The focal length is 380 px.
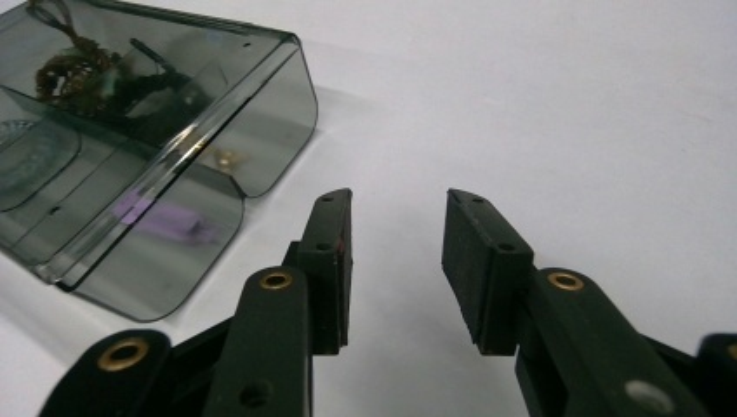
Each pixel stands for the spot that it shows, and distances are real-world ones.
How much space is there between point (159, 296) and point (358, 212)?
0.081m

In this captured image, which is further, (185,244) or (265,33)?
(265,33)

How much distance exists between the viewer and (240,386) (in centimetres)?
4.8

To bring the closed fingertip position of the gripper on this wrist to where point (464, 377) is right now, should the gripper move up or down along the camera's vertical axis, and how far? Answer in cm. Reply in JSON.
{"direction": "down", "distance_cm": 4.7}

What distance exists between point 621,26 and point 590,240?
0.454ft

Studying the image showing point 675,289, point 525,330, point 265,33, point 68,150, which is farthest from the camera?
point 68,150

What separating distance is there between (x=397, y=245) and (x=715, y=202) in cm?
11.8

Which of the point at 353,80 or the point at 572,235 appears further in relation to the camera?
the point at 353,80

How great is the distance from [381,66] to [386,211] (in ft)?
0.320

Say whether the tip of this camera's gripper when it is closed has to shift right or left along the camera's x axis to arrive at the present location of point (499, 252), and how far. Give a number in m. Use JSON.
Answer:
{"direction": "right", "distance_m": 0.017}

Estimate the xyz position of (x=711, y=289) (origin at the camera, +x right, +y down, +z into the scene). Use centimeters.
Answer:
(11.2, 2.6, 12.2)

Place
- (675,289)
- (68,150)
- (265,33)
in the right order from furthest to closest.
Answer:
(68,150) > (265,33) > (675,289)

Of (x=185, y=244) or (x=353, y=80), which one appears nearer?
(x=185, y=244)

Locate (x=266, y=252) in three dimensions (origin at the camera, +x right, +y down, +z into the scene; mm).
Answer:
(-42, 18, 155)

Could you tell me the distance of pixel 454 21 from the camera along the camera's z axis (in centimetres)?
22.7

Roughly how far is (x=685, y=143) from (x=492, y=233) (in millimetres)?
133

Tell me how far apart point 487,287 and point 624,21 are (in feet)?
0.682

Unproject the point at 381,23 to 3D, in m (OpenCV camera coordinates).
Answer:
(0.009, -0.116, 0.237)

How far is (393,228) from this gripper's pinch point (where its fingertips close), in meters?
0.040

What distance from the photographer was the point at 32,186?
0.636ft

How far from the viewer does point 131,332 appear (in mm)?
61

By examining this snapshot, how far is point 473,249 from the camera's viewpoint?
83 mm

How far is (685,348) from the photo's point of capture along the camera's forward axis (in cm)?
11.2

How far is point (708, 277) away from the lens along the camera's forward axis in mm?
124

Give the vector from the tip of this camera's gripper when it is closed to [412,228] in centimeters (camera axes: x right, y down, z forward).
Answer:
(0.9, 0.2, 3.9)

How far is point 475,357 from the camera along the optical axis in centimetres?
12.1

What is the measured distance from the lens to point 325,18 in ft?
0.822
